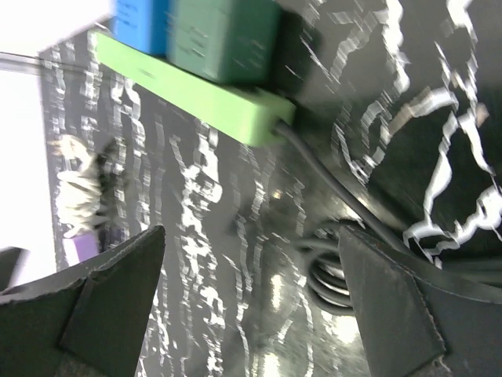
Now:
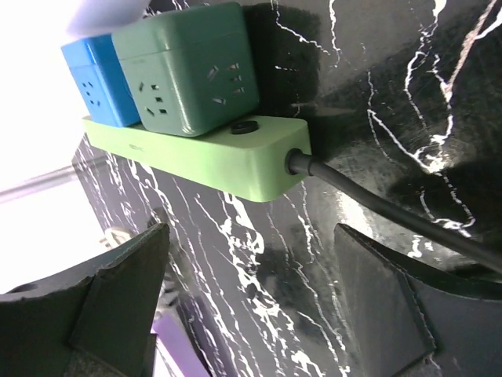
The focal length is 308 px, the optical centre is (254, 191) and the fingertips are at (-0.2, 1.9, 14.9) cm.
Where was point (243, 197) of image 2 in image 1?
[233, 136]
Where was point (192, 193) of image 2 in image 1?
[169, 134]
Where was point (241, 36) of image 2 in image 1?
[273, 29]
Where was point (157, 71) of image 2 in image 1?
[212, 24]
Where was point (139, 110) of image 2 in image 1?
[176, 46]
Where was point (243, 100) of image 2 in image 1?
[257, 73]
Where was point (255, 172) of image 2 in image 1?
[251, 121]
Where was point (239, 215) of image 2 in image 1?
[206, 165]
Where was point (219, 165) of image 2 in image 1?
[226, 108]
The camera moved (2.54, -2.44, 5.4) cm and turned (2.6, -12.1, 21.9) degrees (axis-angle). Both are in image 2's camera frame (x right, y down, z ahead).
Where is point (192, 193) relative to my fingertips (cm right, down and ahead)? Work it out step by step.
Match in image 1: (169, 134)
Lens distortion: small
Without the rotation = (169, 134) rotated by (-2.6, 12.1, -21.9) degrees = (223, 172)
Shift in x = 223 − 192 = 31 px
Pixels from centre = 223 − 254 = -31 px
Depth = (focal length × move right − pixels from centre × move ahead) ÷ shift = (308 × 2.54 − (-31) × 5.4) ÷ 31 = (782.32 − (-167.4)) ÷ 31 = 949.72 ÷ 31 = 30.6 cm
Right of the camera = (x − centre x) × depth ÷ focal length = (192 − 254) × 30.6 ÷ 308 = -6.2 cm
Down from the camera = (y − centre y) × depth ÷ focal length = (193 − 191) × 30.6 ÷ 308 = 0.2 cm
From the fingertips = (right, down, depth) − fingertips = (-6.2, 0.2, 30.6) − (-0.2, 1.9, 14.9) = (-6.0, -1.7, 15.7) cm
Between the fingers? no
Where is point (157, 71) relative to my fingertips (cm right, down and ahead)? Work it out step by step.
Match in image 1: (212, 24)
Lens distortion: small
Without the rotation = (212, 24) rotated by (-2.6, 12.1, -21.9) degrees = (222, 60)
Shift in x = 222 − 157 = 65 px
Pixels from centre = 222 − 254 = -32 px
Depth = (focal length × move right − pixels from centre × move ahead) ÷ shift = (308 × 2.54 − (-32) × 5.4) ÷ 65 = (782.32 − (-172.8)) ÷ 65 = 955.12 ÷ 65 = 14.7 cm
Right of the camera = (x − centre x) × depth ÷ focal length = (157 − 254) × 14.7 ÷ 308 = -4.6 cm
Down from the camera = (y − centre y) × depth ÷ focal length = (71 − 191) × 14.7 ÷ 308 = -5.7 cm
From the fingertips = (right, down, depth) − fingertips = (-4.6, -5.7, 14.7) − (-0.2, 1.9, 14.9) = (-4.4, -7.6, -0.2) cm
Between the fingers? no
